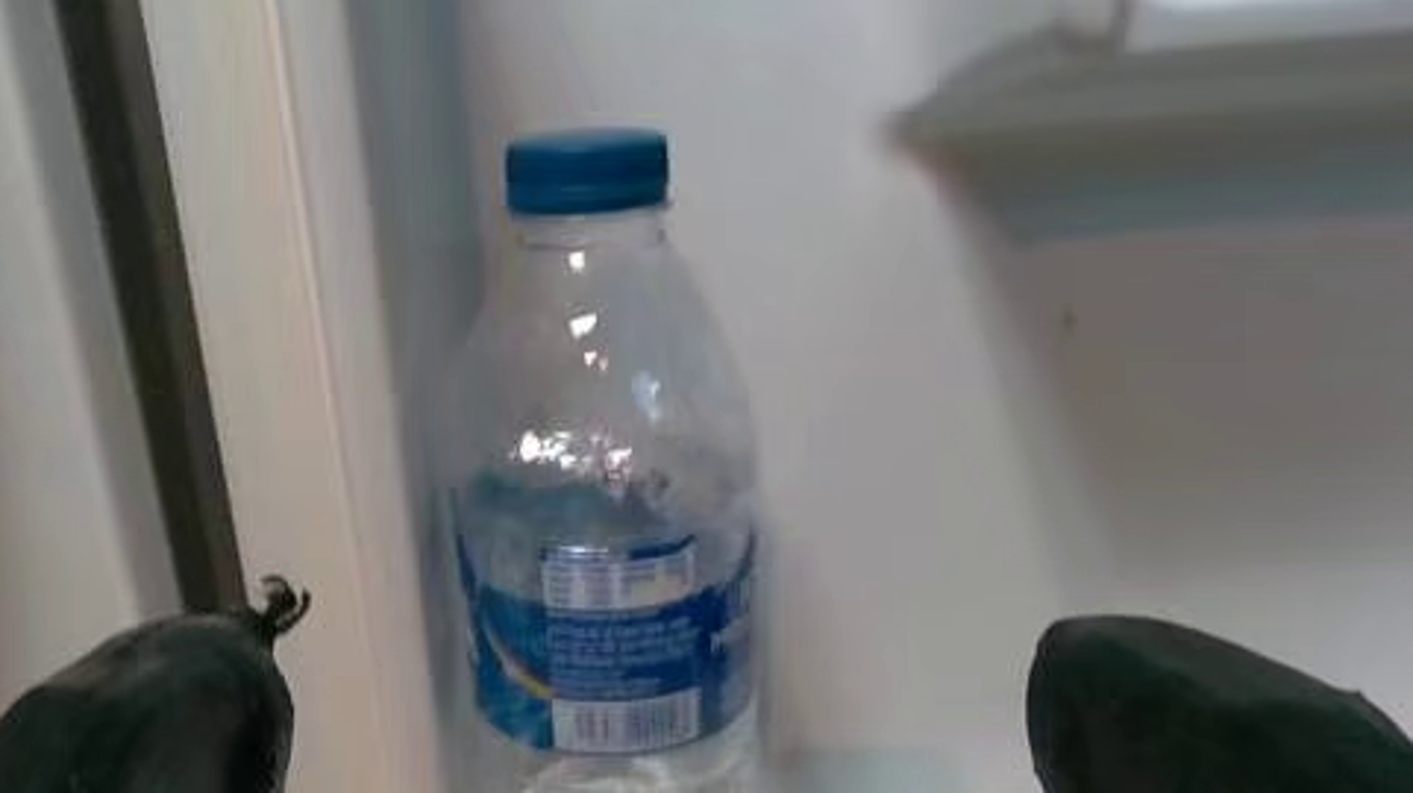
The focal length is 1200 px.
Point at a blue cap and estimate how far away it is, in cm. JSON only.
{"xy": [591, 168], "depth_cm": 19.7}
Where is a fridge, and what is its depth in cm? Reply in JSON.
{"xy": [63, 227], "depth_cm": 31.5}
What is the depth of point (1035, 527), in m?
0.301
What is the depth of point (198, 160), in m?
0.259
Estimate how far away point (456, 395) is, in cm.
23.6
